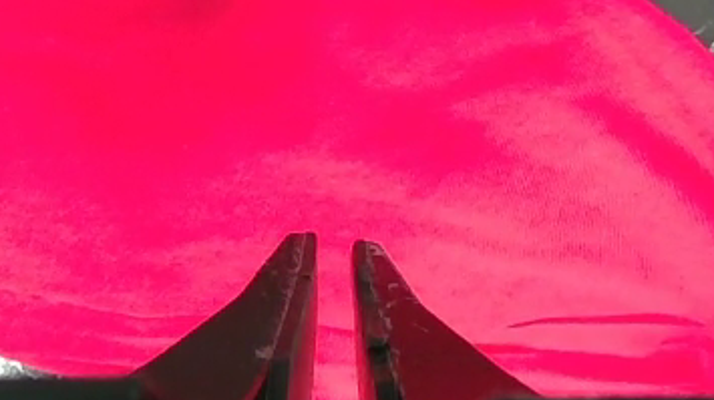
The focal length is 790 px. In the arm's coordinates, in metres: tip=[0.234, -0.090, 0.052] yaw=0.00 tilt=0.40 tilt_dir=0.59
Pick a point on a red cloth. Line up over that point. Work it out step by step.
Red cloth: pixel (81, 15)
Spot straight below the gripper: (279, 136)
Offset right in the picture ~ -0.038 m
Offset up in the picture ~ 0.036 m
Picture right, in the arm's axes = (cos(yaw), sin(yaw)) = (cos(0.00), sin(0.00)) = (1.000, 0.000)
Picture up, in the arm's axes = (-sin(yaw), cos(yaw)) = (0.000, 1.000)
Move = offset right * picture right + offset up * picture up = -0.038 * (1.000, 0.000) + 0.036 * (0.000, 1.000) = (-0.038, 0.036) m
New position = tip + move = (0.234, -0.090) + (-0.038, 0.036) = (0.196, -0.054) m
Length of the move = sqrt((-0.038)**2 + 0.036**2) = 0.052 m
Lined up before the move (within 0.02 m)? 0.052 >= 0.02, so no
